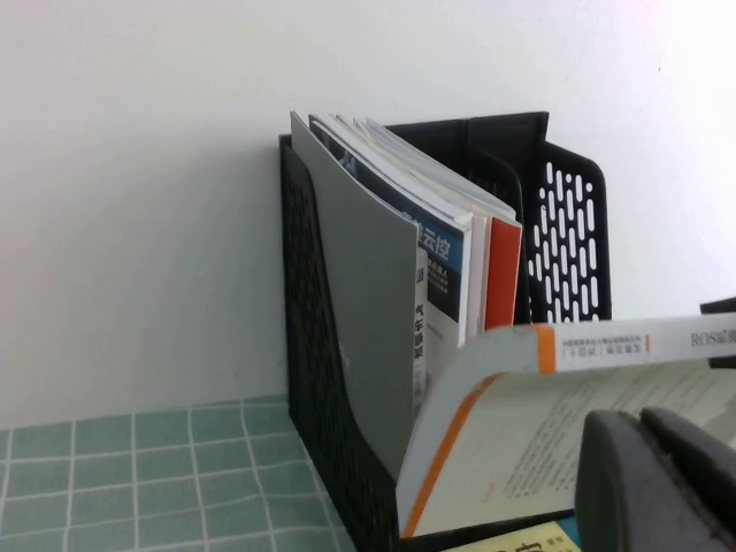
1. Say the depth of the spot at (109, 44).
50.7 centimetres
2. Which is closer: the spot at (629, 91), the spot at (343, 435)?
the spot at (343, 435)
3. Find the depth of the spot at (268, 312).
64.3 centimetres
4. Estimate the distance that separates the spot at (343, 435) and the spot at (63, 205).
27.8 centimetres
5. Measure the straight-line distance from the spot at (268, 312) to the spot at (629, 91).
40.1 centimetres
